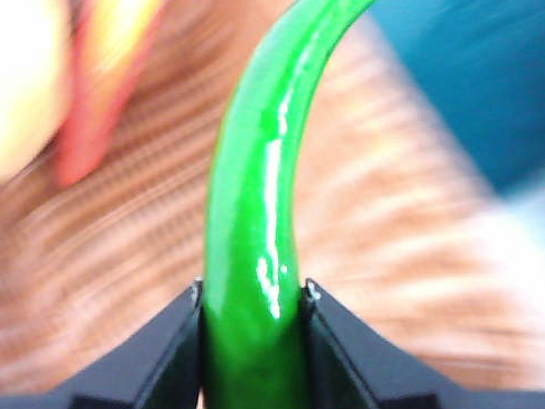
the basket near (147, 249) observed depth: 25 cm
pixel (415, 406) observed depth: 8 cm
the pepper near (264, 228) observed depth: 10 cm
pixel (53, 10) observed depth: 22 cm
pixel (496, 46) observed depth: 29 cm
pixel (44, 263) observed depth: 25 cm
